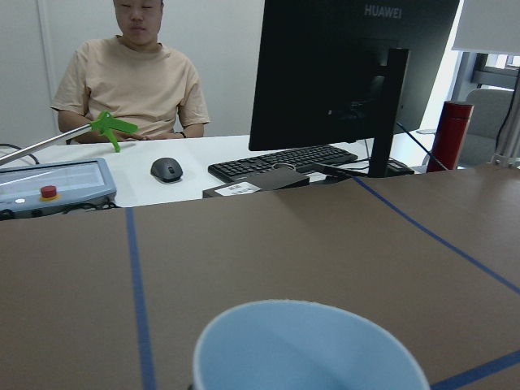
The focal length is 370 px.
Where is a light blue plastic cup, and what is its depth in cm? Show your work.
Position in the image: (253, 361)
Endpoints: (197, 344), (401, 344)
Size in pixels = 401 - 197 = 204 px
Actual size ≈ 9.7 cm
Depth = focal length · actual size / size in pixels = 370 · 9.7 / 204 = 17.6 cm
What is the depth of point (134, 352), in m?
0.317
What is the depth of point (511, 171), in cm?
79.2
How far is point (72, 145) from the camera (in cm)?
110.4
